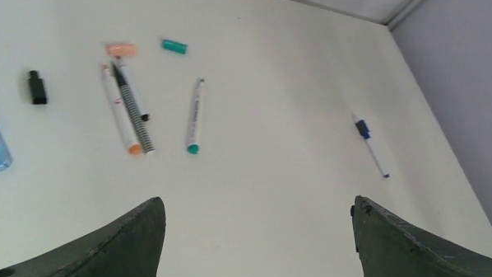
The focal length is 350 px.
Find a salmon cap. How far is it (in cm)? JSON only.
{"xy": [121, 49], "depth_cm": 41.2}
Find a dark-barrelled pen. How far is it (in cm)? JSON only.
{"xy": [136, 116], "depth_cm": 38.3}
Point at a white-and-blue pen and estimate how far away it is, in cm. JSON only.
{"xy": [370, 146], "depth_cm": 59.3}
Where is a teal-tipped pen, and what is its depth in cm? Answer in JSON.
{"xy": [194, 116], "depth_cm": 42.4}
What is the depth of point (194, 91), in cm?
44.8
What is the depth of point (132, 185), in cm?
35.4
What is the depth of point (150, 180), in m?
0.366
